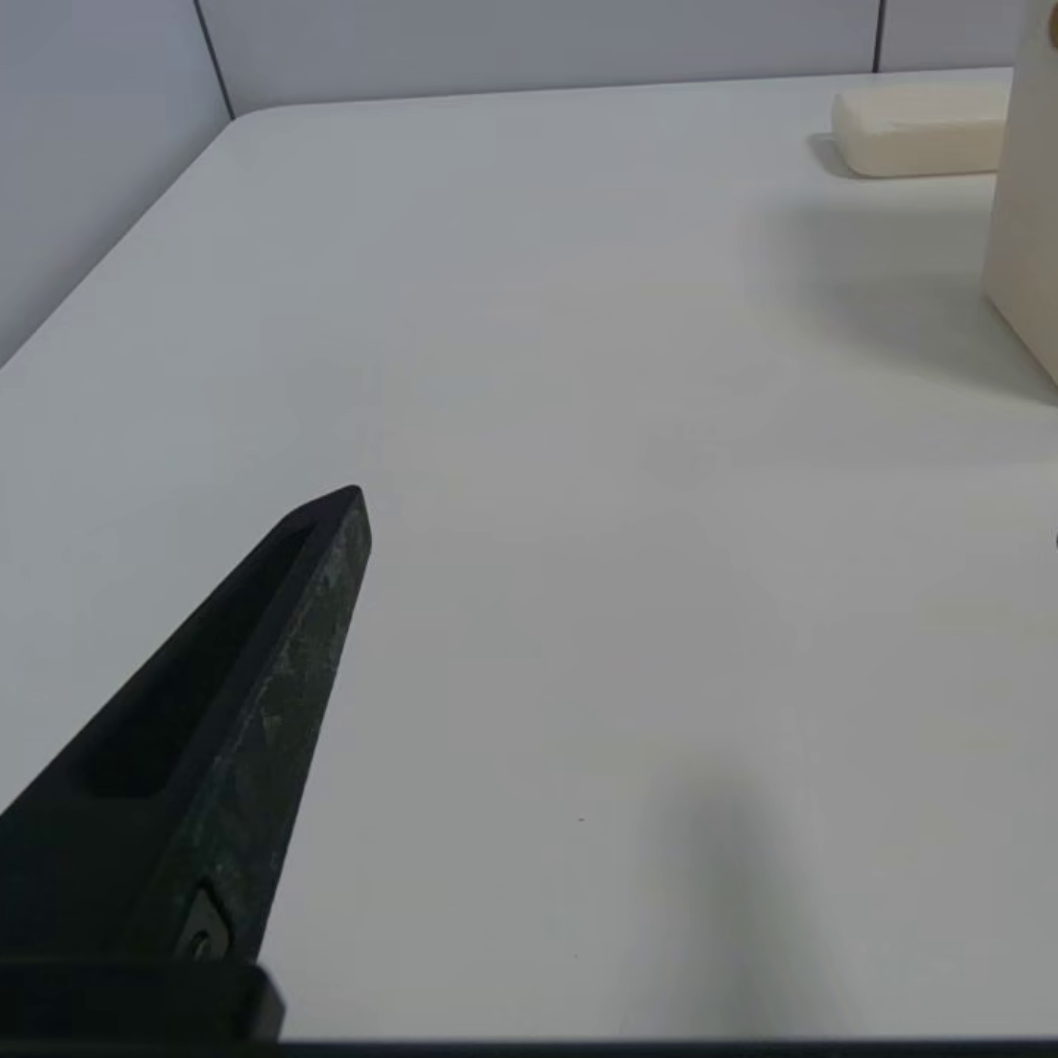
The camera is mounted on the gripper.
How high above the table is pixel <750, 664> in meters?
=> 0.000 metres
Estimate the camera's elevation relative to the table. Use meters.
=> 0.180 metres
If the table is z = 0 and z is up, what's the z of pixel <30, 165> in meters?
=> 0.044 metres
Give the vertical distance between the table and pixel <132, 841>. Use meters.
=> 0.120 metres
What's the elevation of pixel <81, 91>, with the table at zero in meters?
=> 0.056 metres
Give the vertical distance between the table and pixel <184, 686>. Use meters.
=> 0.115 metres
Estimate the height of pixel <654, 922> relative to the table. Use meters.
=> 0.000 metres
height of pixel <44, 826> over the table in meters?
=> 0.120 metres
